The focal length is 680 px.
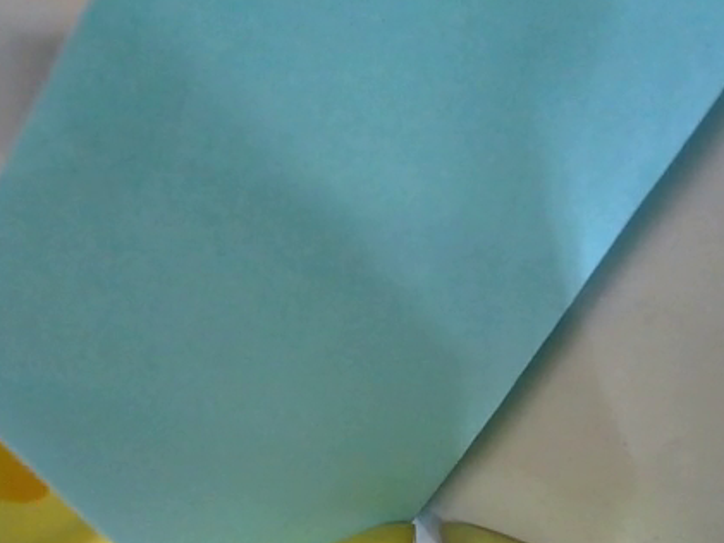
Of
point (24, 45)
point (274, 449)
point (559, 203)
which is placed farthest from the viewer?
point (24, 45)

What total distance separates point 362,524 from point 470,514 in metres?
0.01

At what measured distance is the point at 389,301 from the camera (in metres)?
0.07

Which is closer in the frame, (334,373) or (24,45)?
(334,373)

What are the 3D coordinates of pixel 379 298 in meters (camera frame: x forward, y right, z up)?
(0.068, 0.002, -0.003)

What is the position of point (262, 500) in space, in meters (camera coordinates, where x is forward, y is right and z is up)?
(0.085, -0.013, -0.029)

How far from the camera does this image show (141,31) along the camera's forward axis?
0.06 m

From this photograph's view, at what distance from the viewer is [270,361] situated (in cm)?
7.3

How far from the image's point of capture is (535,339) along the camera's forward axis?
69 mm

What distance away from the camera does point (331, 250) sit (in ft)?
0.22

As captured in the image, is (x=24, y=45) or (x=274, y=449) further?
(x=24, y=45)

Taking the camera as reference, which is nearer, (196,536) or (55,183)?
(55,183)

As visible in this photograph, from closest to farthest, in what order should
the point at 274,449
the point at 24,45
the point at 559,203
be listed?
1. the point at 559,203
2. the point at 274,449
3. the point at 24,45

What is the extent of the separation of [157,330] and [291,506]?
30mm

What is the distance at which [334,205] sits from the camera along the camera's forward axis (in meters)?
0.06

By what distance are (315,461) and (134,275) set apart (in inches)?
1.23

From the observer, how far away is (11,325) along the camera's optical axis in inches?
2.78

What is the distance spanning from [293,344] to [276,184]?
1.8 centimetres

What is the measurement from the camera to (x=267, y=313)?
0.230ft

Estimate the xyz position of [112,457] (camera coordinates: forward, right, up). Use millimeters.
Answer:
(80, -29, -22)

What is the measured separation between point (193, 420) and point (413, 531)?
0.103 ft

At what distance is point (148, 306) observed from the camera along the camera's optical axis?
0.07m

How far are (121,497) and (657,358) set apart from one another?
64 mm
